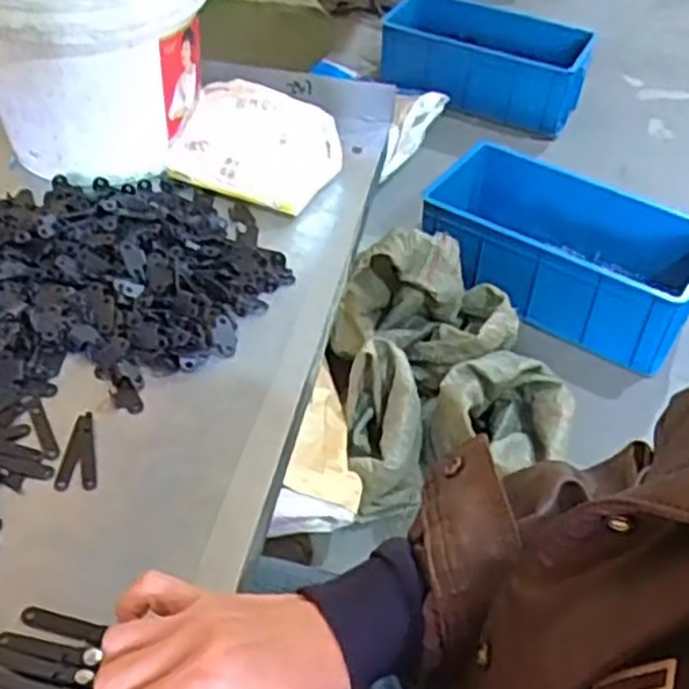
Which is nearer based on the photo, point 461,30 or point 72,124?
point 72,124

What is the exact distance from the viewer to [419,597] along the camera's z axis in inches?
14.38

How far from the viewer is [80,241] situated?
0.59 m

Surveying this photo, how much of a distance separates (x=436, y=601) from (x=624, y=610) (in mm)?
112

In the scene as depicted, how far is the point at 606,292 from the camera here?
5.361ft

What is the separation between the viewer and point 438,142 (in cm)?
226.0

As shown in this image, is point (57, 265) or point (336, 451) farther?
point (336, 451)

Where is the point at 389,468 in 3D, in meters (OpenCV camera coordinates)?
(0.074, 0.202, 1.334)

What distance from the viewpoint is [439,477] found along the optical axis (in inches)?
16.56

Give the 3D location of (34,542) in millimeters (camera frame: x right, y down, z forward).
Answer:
(-163, 104, 435)

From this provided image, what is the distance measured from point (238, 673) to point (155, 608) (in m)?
0.06

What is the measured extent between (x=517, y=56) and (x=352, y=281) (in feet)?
3.91

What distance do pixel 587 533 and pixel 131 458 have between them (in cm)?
28.3

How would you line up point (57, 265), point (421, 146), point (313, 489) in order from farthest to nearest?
point (421, 146)
point (313, 489)
point (57, 265)

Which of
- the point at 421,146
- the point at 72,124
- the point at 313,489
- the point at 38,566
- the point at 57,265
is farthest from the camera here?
the point at 421,146

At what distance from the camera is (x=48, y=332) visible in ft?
1.76

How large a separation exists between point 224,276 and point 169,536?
0.21m

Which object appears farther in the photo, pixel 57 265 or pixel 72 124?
pixel 72 124

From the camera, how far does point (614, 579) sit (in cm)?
27.1

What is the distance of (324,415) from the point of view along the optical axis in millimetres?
1415

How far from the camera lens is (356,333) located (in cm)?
151.8

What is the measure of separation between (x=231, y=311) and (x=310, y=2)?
138.3 cm

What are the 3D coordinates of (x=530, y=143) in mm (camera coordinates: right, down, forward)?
(549, -593, 2369)
